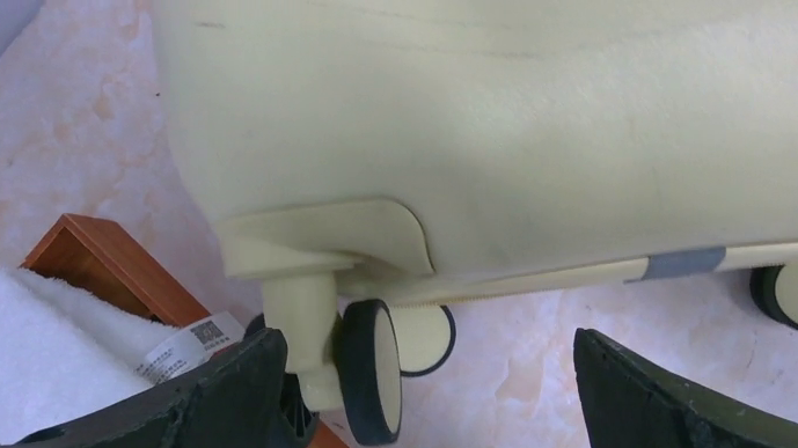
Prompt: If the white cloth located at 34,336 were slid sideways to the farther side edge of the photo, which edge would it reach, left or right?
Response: Right.

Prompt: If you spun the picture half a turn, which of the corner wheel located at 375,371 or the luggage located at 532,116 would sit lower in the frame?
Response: The luggage.

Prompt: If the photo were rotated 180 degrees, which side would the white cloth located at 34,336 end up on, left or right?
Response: Right.

